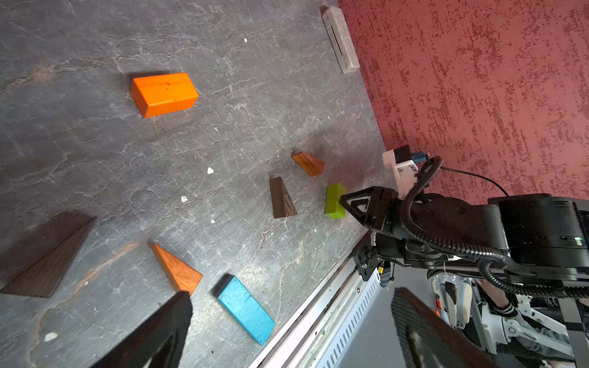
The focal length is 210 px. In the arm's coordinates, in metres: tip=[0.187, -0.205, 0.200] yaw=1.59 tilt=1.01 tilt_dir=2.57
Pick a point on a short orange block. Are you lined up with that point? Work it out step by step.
Short orange block: at (164, 93)
Where the gripper would land if it went straight down: (186, 274)
Offset right in the picture ≈ -0.050 m
Offset up in the picture ≈ 0.179 m
Picture right, in the arm's axes = (cos(yaw), sin(yaw)) = (cos(1.59), sin(1.59)) = (-0.019, 1.000)
Picture up, in the arm's axes = (-sin(yaw), cos(yaw)) = (-1.000, -0.019)
Move = offset right · picture right + offset up · picture up = -0.050 · (-0.019, 1.000) + 0.179 · (-1.000, -0.019) = (-0.178, -0.053) m
Goal = tip + move = (0.187, -0.205) + (-0.178, -0.053) = (0.009, -0.258) m
Length of the move = √((-0.178)² + (-0.053)²) = 0.186 m
Lined up (within 0.02 m)? 0.186 ≥ 0.02, so no
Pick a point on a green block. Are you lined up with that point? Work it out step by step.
Green block: at (336, 189)
Where the gripper would land if it went straight down: (186, 274)
Offset right in the picture ≈ 0.267 m
Offset up in the picture ≈ 0.135 m
Picture right, in the arm's axes = (cos(yaw), sin(yaw)) = (cos(1.59), sin(1.59)) = (-0.019, 1.000)
Picture up, in the arm's axes = (-sin(yaw), cos(yaw)) = (-1.000, -0.019)
Move = offset right · picture right + offset up · picture up = 0.267 · (-0.019, 1.000) + 0.135 · (-1.000, -0.019) = (-0.140, 0.264) m
Goal = tip + move = (0.187, -0.205) + (-0.140, 0.264) = (0.047, 0.059) m
Length of the move = √((-0.140)² + 0.264²) = 0.299 m
Lined up (within 0.02 m)? 0.299 ≥ 0.02, so no
